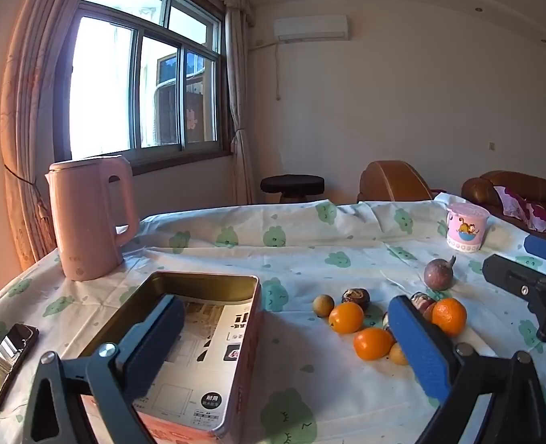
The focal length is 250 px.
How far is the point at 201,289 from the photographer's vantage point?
1.002ft

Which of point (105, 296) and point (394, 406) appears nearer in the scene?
point (394, 406)

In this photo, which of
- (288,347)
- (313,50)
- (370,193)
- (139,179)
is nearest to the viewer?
(288,347)

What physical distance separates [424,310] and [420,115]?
256.0 cm

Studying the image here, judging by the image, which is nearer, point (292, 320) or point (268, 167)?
point (292, 320)

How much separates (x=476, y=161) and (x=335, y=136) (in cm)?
164.6

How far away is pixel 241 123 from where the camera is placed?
90.44 inches

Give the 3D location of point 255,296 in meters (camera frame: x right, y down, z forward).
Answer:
(-0.019, 0.078, 0.251)

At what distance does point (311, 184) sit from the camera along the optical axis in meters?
2.108

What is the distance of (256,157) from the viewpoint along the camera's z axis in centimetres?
264.8

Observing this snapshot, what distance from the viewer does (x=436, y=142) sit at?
206.9cm

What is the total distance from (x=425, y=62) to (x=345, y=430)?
2.949 meters

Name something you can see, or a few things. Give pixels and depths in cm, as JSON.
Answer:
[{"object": "open pink tin", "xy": [247, 354], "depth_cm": 19.2}]

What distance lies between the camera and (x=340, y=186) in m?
2.527

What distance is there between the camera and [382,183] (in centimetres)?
141.5

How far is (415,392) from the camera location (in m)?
0.152

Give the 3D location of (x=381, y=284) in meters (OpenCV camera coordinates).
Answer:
(0.158, 0.091, 0.326)

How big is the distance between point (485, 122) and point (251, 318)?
3069 millimetres
